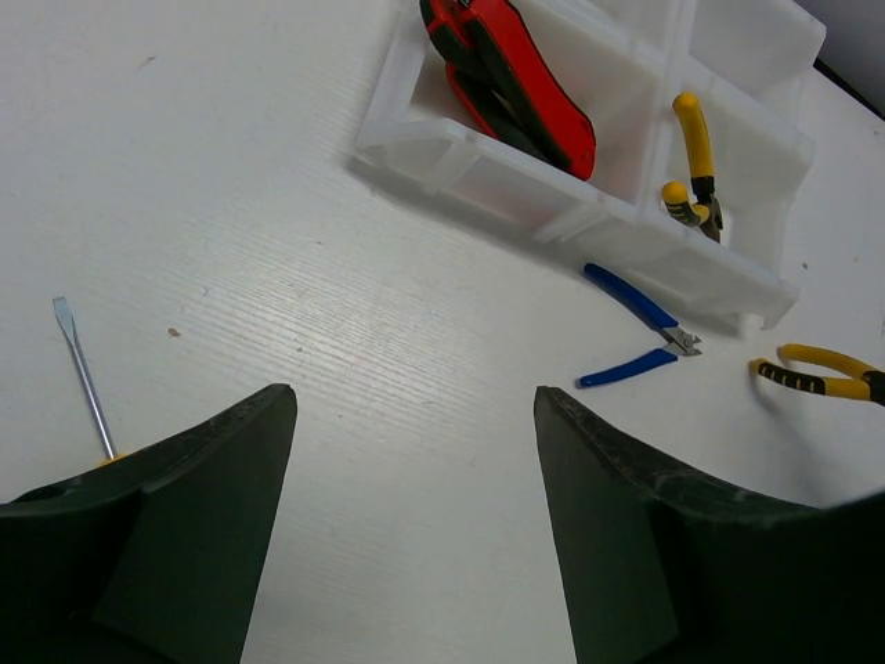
To push the yellow handle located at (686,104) toward the gripper, which side of it should your hand go on, left or right, as seen from the camera?
Answer:
right
If I tell the robot to shift its gripper leftward in the camera frame, will that help it reach the yellow handle?
Answer:
no
